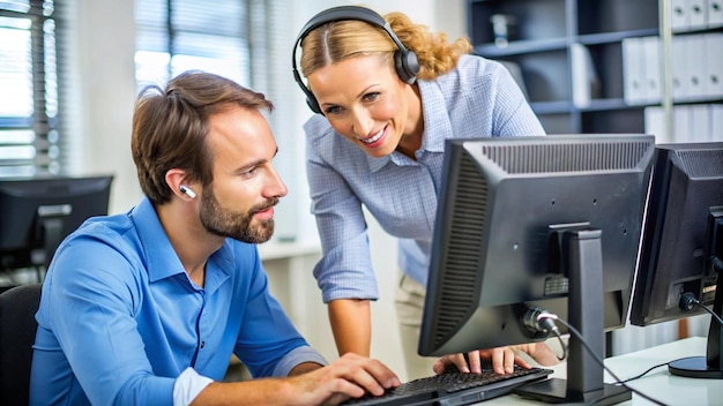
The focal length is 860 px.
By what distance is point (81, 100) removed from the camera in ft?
13.4

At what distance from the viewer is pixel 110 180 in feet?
10.7

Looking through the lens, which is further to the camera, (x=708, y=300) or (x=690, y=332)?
(x=690, y=332)

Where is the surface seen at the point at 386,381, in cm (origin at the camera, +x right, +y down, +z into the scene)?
(4, 28, 135)

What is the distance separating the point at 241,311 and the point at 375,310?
2.51m

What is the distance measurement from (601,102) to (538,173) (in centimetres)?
348

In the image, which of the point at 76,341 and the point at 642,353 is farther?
the point at 642,353

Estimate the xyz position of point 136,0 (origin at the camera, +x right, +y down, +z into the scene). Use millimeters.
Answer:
(-1125, -1015, 4293)

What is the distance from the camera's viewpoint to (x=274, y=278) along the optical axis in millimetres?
4738

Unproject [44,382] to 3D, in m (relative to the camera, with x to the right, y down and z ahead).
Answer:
(-0.54, 0.30, 1.45)

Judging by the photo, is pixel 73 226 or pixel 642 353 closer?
pixel 642 353

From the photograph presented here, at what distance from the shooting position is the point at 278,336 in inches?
68.2

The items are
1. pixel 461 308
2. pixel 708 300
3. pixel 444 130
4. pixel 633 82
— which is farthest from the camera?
pixel 633 82

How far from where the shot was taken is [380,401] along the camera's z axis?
4.26ft

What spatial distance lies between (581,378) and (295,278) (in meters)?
3.51

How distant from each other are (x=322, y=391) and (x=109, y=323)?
348 millimetres

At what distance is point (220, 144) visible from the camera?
1.56 meters

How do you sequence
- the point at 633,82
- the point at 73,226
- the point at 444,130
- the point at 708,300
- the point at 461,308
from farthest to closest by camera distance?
the point at 633,82
the point at 73,226
the point at 444,130
the point at 708,300
the point at 461,308

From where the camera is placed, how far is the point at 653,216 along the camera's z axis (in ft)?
4.75

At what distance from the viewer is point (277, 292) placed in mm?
4762

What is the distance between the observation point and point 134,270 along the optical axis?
4.77 feet

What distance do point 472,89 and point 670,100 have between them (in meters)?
2.56

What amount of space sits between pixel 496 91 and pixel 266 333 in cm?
71
